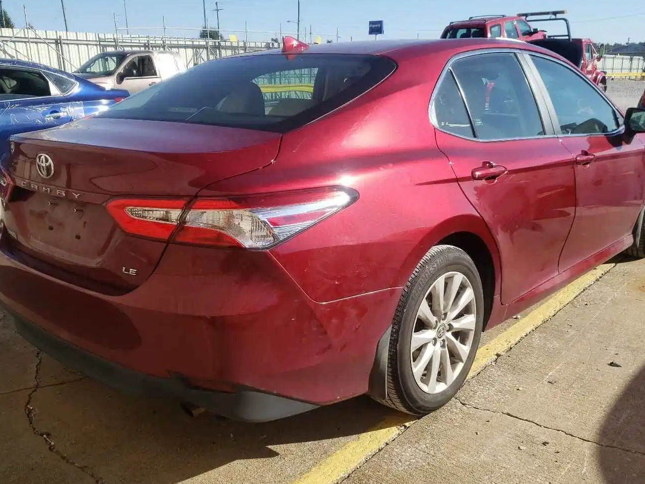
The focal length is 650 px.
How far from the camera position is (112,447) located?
2.64 meters

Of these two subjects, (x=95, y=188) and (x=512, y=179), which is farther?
(x=512, y=179)

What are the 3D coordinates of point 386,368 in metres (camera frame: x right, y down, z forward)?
(0.25, 0.49, 2.51)

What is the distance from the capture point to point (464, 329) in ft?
9.50

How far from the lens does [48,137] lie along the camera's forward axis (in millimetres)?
2608

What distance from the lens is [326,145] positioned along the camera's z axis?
2329 millimetres

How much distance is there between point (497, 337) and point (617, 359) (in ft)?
2.08

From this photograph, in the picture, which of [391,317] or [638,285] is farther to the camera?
[638,285]

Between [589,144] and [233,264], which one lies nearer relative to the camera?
[233,264]

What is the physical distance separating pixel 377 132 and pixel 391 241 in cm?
44

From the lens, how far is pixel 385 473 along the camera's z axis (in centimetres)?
247

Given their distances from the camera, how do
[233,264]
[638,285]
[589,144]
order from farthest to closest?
[638,285] > [589,144] > [233,264]

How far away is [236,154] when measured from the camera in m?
2.18

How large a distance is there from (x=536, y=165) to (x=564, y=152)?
377 millimetres

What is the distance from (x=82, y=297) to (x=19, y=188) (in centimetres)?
67

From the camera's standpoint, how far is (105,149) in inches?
90.6

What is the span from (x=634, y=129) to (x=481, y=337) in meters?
1.79

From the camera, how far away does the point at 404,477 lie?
2443 millimetres

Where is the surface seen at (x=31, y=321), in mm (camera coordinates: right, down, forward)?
(-1170, 320, 2610)

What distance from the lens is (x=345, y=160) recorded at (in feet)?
7.66

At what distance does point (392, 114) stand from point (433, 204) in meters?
0.39

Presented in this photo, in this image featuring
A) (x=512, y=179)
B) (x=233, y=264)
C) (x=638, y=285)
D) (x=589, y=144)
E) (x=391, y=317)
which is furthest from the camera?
(x=638, y=285)

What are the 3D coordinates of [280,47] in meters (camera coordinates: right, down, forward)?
(-0.22, -1.03, 3.47)
